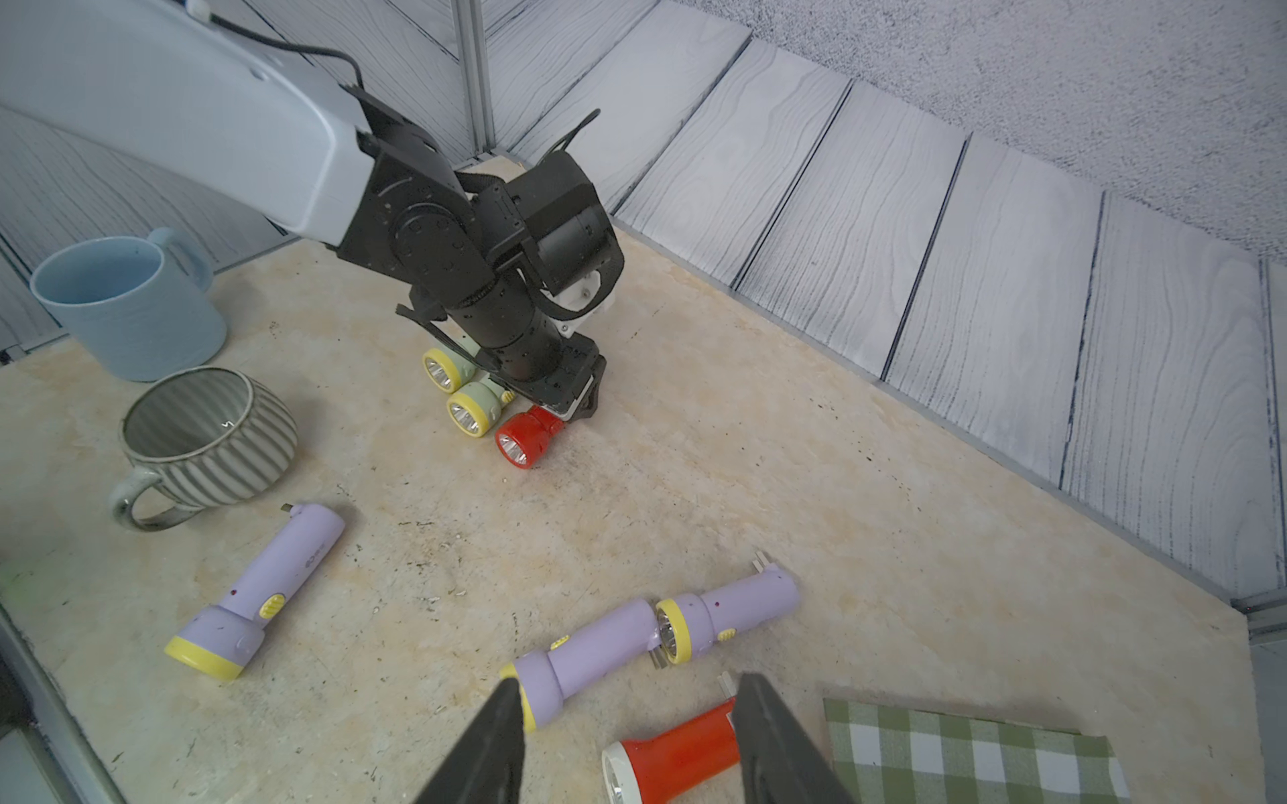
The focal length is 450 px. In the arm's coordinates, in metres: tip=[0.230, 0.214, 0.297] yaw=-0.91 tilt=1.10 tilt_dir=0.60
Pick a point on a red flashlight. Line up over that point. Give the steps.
Red flashlight: at (525, 433)
Going straight down, the gripper lands at: (588, 753)
Gap right in the image ~ -0.077 m
Gap up in the image ~ 0.224 m
Image right, in the arm's axes = (cos(yaw), sin(yaw)) = (cos(-0.91), sin(-0.91)) = (0.614, -0.790)
Image up, in the arm's axes = (-sin(yaw), cos(yaw)) = (0.790, 0.614)
Move = gap right * image right + gap up * image up = -0.077 * (0.614, -0.790) + 0.224 * (0.790, 0.614) = (0.130, 0.198) m
Target = tip + move = (0.230, 0.214) + (0.130, 0.198) = (0.360, 0.412) m
Distance to move = sqrt(0.130**2 + 0.198**2) = 0.237 m
Lined up before moving (within 0.02 m)? 0.237 >= 0.02, so no
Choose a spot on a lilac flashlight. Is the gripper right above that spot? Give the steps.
Lilac flashlight: at (216, 643)
Going straight down, the gripper lands at: (588, 753)
Gap right in the image ~ -0.251 m
Gap up in the image ~ 0.051 m
Image right, in the arm's axes = (cos(yaw), sin(yaw)) = (cos(-0.91), sin(-0.91)) = (0.614, -0.790)
Image up, in the arm's axes = (-sin(yaw), cos(yaw)) = (0.790, 0.614)
Move = gap right * image right + gap up * image up = -0.251 * (0.614, -0.790) + 0.051 * (0.790, 0.614) = (-0.114, 0.230) m
Target = tip + move = (0.230, 0.214) + (-0.114, 0.230) = (0.116, 0.444) m
Distance to move = sqrt((-0.114)**2 + 0.230**2) = 0.257 m
Lined up (within 0.02 m)? 0.257 >= 0.02, so no
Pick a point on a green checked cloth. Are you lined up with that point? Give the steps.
Green checked cloth: at (905, 758)
Going straight down, the gripper lands at: (588, 753)
Gap right in the image ~ 0.232 m
Gap up in the image ~ -0.001 m
Image right, in the arm's axes = (cos(yaw), sin(yaw)) = (cos(-0.91), sin(-0.91)) = (0.614, -0.790)
Image up, in the arm's axes = (-sin(yaw), cos(yaw)) = (0.790, 0.614)
Move = gap right * image right + gap up * image up = 0.232 * (0.614, -0.790) + (-0.001) * (0.790, 0.614) = (0.142, -0.184) m
Target = tip + move = (0.230, 0.214) + (0.142, -0.184) = (0.372, 0.030) m
Distance to move = sqrt(0.142**2 + (-0.184)**2) = 0.232 m
Lined up (within 0.02 m)? 0.232 >= 0.02, so no
